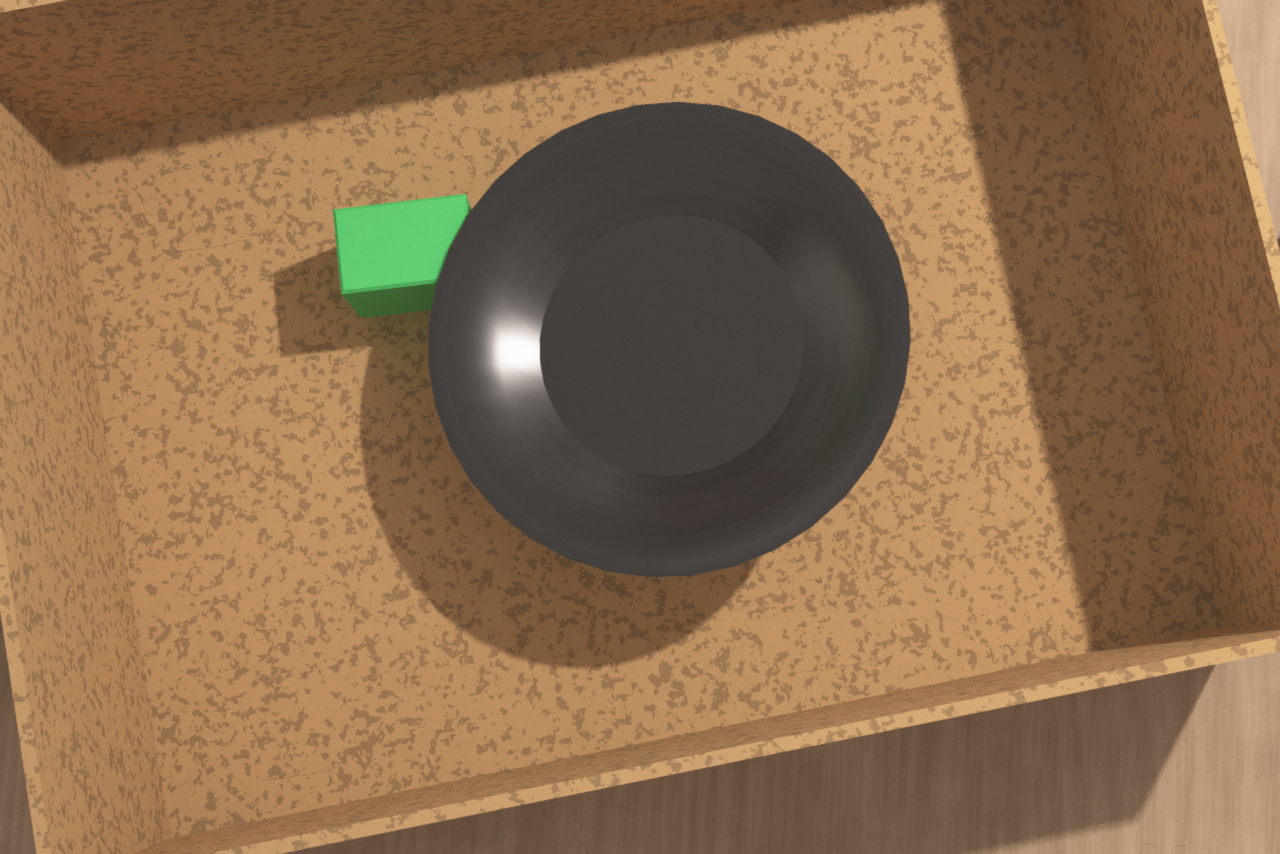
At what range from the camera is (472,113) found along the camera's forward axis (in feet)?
2.04

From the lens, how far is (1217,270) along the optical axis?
1.758ft

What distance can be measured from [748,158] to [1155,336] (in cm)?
16.3

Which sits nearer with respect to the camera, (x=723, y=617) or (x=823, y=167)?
(x=823, y=167)

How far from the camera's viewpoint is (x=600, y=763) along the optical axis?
1.722ft

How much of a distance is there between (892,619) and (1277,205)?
0.680ft

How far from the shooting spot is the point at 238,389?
61.0 cm

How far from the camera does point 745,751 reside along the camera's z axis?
0.48 m

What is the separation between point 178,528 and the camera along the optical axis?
1.979 ft

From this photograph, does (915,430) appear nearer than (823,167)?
No

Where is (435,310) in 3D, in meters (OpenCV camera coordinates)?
(-0.068, -0.039, 0.566)

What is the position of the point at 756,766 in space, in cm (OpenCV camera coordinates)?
(4.1, 11.8, 59.5)

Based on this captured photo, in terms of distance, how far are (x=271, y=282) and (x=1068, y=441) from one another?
291mm

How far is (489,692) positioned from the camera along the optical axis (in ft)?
1.96

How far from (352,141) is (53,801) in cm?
25.8

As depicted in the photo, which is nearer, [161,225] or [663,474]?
[663,474]

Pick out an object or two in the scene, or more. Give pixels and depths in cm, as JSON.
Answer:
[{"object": "block", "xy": [395, 252], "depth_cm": 57.1}]

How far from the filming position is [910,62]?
24.62 inches
